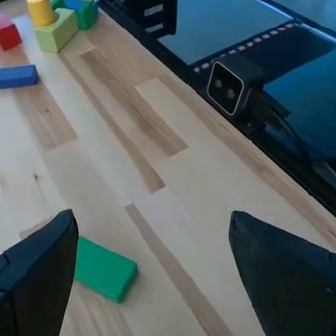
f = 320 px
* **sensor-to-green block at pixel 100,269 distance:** 22.6 cm
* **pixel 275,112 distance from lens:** 29.9 cm
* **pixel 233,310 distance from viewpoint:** 22.7 cm
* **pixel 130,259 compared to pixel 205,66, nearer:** pixel 130,259
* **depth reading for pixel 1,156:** 30.6 cm
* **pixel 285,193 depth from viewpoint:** 28.6 cm
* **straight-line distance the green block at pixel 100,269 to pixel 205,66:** 161.7 cm
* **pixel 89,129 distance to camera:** 33.1 cm
